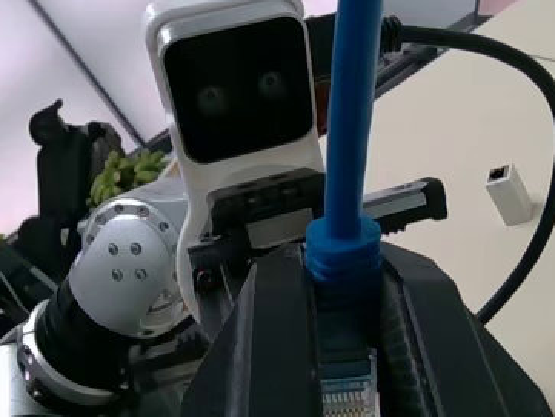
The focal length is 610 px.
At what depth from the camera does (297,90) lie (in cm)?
17.8

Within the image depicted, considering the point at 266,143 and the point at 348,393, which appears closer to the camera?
the point at 348,393

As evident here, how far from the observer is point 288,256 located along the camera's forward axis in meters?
0.084

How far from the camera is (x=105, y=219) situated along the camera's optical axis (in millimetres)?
273

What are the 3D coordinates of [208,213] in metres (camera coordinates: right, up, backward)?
(-0.021, -0.002, -0.184)

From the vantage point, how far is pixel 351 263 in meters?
0.083

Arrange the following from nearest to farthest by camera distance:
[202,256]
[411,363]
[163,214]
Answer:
[411,363] < [202,256] < [163,214]

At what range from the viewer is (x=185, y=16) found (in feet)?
0.540

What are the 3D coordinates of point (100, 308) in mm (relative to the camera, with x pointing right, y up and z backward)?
(-80, -46, -275)

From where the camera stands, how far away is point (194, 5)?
0.539 feet

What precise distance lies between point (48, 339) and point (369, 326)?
249 mm

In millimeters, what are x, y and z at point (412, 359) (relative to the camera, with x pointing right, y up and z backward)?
(15, -17, -67)

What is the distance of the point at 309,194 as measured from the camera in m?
0.183

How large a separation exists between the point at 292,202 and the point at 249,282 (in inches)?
4.12

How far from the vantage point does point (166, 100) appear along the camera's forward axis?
169 millimetres

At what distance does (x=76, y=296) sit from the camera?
0.278m

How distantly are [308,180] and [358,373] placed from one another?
0.101m

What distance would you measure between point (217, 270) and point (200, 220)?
0.018 meters

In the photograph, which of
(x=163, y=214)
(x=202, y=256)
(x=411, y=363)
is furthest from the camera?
(x=163, y=214)

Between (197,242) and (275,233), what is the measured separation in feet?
0.078

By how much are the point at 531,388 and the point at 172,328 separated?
23.7 centimetres

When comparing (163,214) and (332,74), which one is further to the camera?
(163,214)
